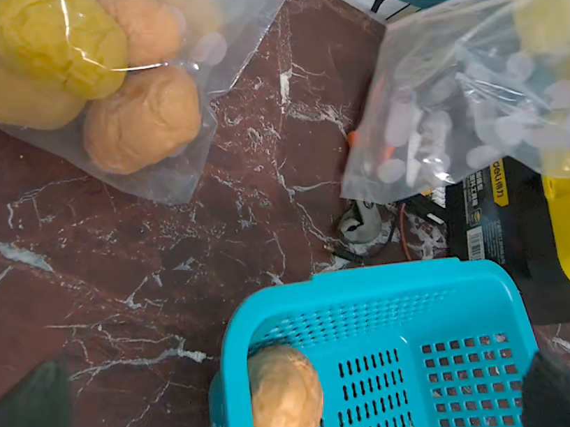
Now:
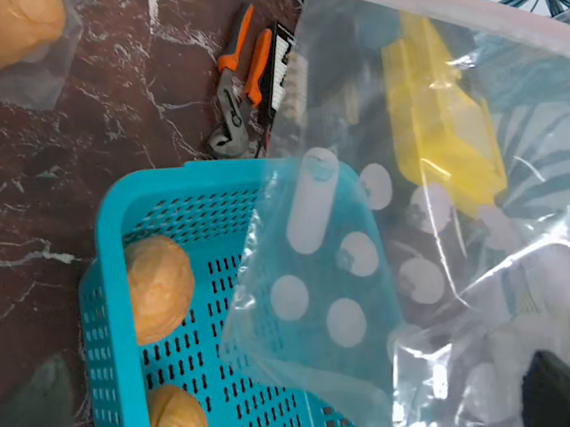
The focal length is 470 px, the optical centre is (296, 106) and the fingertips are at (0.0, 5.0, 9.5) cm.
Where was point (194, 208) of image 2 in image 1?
[323, 317]
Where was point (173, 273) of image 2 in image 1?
[301, 397]
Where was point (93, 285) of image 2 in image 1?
[220, 401]
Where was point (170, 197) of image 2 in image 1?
[298, 312]
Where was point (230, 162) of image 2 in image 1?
[364, 269]
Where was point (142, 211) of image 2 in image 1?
[270, 326]
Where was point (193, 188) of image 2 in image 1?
[323, 304]
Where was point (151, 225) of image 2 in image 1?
[279, 334]
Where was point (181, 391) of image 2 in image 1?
out of view
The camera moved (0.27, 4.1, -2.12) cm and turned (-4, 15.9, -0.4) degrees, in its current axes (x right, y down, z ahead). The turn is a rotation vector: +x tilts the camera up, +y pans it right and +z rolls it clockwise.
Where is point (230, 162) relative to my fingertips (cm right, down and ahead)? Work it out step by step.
Match in image 1: (364, 269)
Lens distortion: small, but non-square pixels can throw off triangulation
Depth ≈ 32.9 cm
Right of the camera ≈ -4.6 cm
Down from the camera ≈ 3.7 cm
From the fingertips = (right, down, depth) − fingertips = (-4.6, 3.7, 32.9) − (0.0, 5.0, 9.5) = (-4.6, -1.3, 23.4) cm
Is that point where the fingertips would close? no
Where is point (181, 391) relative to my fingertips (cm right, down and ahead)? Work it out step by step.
Match in image 1: out of view, so can't triangulate
Depth ≈ 30.2 cm
Right of the camera ≈ -7.4 cm
Down from the camera ≈ 17.3 cm
From the fingertips = (right, down, depth) − fingertips = (-7.4, 17.3, 30.2) − (0.0, 5.0, 9.5) = (-7.4, 12.3, 20.7) cm
Is that point where the fingertips would close? no
